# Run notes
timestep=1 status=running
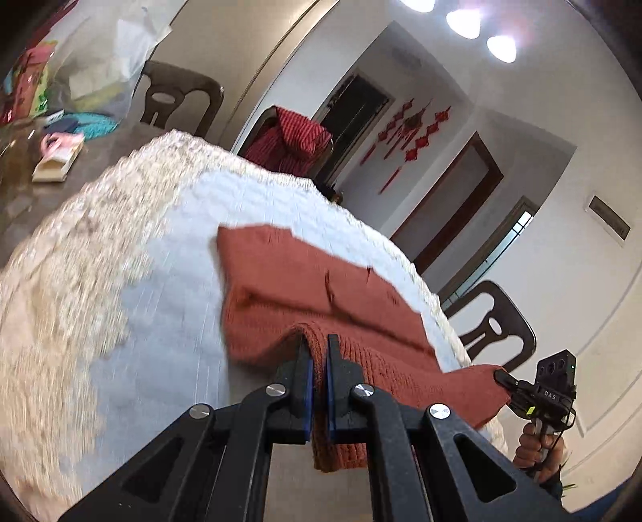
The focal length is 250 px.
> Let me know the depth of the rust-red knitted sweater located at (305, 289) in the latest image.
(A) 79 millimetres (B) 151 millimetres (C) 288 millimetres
C
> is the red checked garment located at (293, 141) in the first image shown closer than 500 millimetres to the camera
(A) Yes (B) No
B
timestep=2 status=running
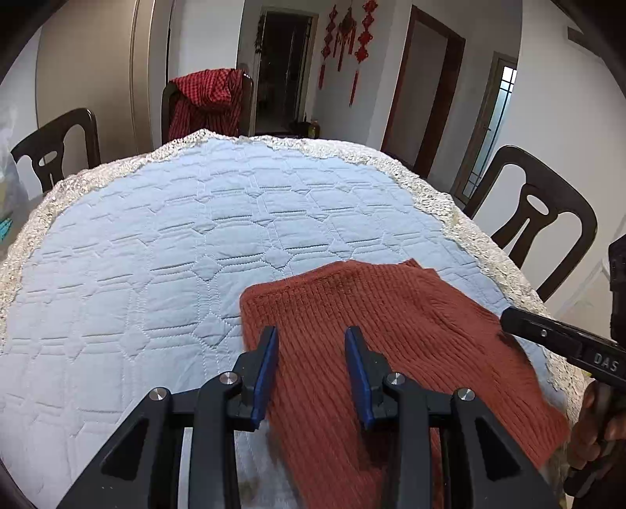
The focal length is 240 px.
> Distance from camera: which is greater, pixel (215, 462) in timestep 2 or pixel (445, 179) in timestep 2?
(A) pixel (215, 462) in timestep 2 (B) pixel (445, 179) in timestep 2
B
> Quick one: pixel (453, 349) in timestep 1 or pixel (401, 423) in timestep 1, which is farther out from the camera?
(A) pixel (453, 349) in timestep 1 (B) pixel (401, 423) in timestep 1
A
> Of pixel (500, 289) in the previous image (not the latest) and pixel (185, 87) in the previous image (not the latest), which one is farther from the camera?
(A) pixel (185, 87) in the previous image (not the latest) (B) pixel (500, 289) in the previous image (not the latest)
B
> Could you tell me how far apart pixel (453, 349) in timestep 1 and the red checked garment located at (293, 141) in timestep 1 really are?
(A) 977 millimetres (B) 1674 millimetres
A
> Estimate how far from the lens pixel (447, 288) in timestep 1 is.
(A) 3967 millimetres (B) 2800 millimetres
B
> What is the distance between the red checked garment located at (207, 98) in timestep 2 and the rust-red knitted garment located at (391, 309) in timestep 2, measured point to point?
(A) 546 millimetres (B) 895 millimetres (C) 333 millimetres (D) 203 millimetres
B
